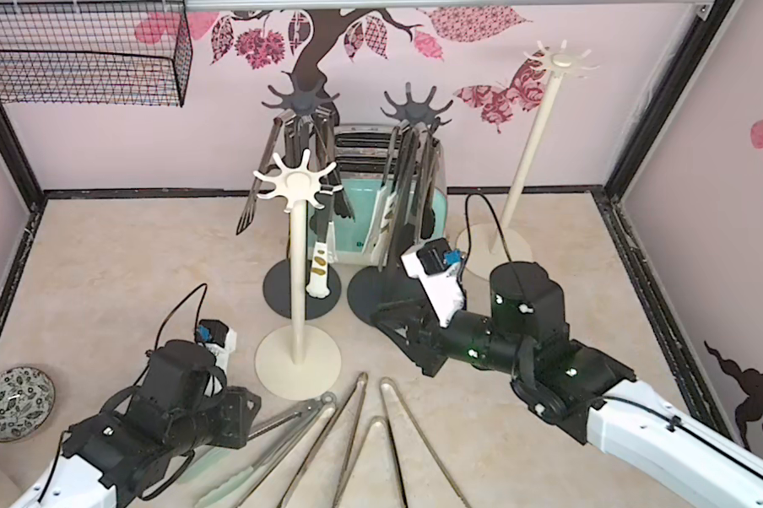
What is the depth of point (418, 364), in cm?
69.6
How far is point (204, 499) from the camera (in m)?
0.829
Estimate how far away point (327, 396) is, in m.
0.957
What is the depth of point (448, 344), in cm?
68.3
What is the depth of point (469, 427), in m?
0.932
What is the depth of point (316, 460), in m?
0.889
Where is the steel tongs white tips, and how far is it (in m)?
(379, 235), 0.865 m
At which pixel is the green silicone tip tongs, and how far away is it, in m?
(216, 476), 0.875 m
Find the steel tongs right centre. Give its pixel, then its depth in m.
(385, 386), 0.965 m
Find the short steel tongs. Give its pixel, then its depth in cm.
(378, 421), 92.3 cm
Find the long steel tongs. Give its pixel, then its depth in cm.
(328, 408), 93.8 cm
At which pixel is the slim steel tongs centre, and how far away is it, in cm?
(349, 439), 89.4 cm
